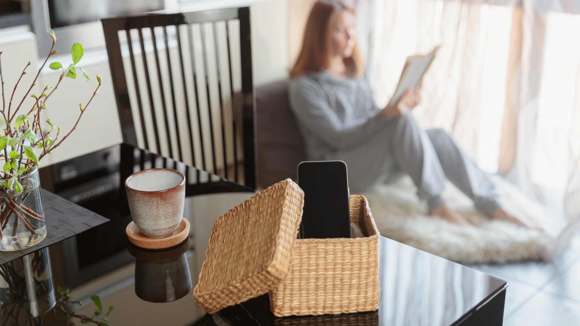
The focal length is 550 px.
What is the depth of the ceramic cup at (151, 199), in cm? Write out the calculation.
Edge pixels: (155, 168), (155, 238)
Actual size parallel to the image plane: about 10.5 cm
Size in the image = 238 - 168 = 70 px
Distance from the camera = focal length * actual size / size in the image = 550 * 10.5 / 70 = 82.5 cm
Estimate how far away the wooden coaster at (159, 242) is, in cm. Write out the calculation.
Edge pixels: (126, 235), (189, 231)
Actual size parallel to the image plane: about 9.6 cm
Size in the image = sqrt((189 - 126)^2 + (235 - 231)^2) = 63 px
Distance from the camera = focal length * actual size / size in the image = 550 * 9.6 / 63 = 83.8 cm
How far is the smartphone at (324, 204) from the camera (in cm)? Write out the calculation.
Edge pixels: (322, 161), (325, 238)
Actual size parallel to the image plane: about 9.7 cm
Size in the image = sqrt((325 - 322)^2 + (238 - 161)^2) = 77 px
Distance from the camera = focal length * actual size / size in the image = 550 * 9.7 / 77 = 69.3 cm
